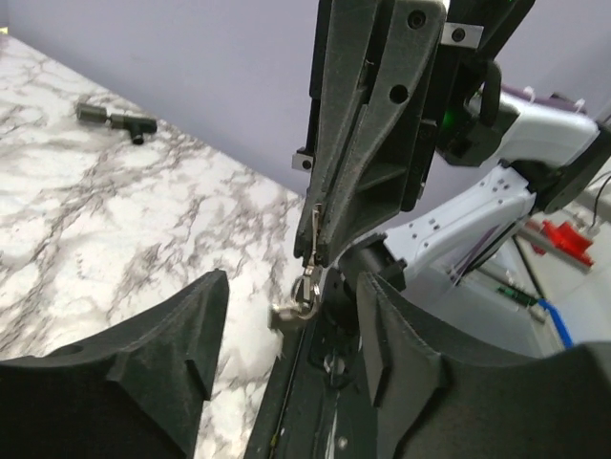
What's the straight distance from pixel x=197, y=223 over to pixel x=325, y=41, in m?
roughly 0.442 m
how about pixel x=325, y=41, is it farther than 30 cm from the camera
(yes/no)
no
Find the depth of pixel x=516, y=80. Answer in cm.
roughly 61.3 cm
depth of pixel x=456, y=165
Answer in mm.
roughly 306 mm
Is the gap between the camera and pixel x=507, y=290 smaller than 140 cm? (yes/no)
yes
